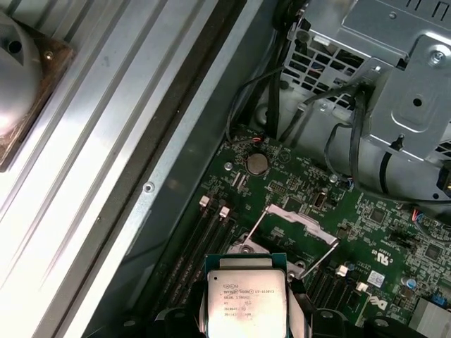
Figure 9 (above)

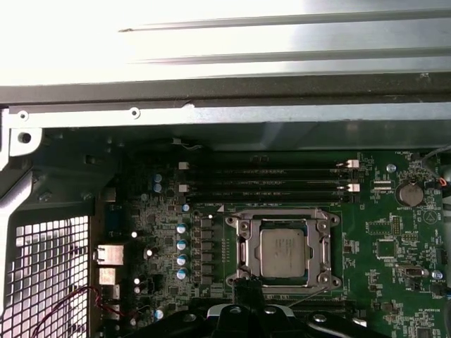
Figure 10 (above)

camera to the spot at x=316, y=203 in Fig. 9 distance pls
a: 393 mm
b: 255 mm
b

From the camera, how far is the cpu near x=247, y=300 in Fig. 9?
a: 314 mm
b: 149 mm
b

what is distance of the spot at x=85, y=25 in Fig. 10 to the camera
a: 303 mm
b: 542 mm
a

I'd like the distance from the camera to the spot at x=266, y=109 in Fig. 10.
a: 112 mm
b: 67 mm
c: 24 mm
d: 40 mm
a

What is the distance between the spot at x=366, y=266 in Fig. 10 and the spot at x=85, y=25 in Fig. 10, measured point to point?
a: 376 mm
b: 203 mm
a

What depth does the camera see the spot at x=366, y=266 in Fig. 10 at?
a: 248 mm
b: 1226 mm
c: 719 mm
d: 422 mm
a

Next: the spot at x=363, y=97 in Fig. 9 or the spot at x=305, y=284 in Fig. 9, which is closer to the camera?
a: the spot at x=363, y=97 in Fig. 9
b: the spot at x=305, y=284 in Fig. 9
a

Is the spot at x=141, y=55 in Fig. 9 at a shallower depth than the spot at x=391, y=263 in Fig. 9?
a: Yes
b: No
b

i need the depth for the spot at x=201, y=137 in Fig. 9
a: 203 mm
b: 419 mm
a

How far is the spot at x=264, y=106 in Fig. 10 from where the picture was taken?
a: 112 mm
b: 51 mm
a

